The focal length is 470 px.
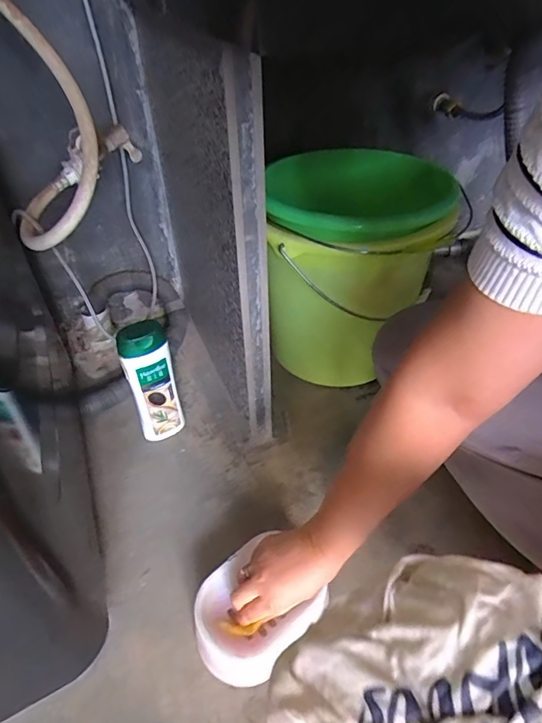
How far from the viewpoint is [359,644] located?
0.248 meters

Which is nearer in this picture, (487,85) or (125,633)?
(125,633)

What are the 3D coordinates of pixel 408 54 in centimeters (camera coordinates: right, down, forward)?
(25.0, -55.8, 85.5)

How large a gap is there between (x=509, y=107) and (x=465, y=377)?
21.97 inches

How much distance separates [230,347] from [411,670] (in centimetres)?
51.5

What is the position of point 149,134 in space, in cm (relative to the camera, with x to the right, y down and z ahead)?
(-19.7, -36.8, 76.1)

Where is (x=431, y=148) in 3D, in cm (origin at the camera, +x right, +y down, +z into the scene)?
(33.7, -44.8, 98.6)

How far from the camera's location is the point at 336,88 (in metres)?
0.792

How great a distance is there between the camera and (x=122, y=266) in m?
0.912

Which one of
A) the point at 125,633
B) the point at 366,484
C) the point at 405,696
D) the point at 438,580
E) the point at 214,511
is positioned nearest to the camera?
the point at 405,696

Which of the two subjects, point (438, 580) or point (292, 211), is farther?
point (292, 211)

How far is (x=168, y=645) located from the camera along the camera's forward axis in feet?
1.800

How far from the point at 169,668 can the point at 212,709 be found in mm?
65

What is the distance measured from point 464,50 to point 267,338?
0.731 metres

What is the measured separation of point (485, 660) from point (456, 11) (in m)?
1.033

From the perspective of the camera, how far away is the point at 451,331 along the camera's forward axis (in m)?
0.336

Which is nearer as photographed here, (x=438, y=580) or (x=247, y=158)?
(x=438, y=580)

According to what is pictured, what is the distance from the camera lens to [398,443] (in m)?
0.401

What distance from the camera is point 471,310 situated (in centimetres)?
31.8

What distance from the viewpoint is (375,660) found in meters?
0.242

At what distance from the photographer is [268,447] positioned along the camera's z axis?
2.477ft

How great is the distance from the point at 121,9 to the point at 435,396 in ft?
2.293

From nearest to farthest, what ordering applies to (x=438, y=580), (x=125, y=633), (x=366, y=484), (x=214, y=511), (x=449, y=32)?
(x=438, y=580)
(x=366, y=484)
(x=125, y=633)
(x=214, y=511)
(x=449, y=32)
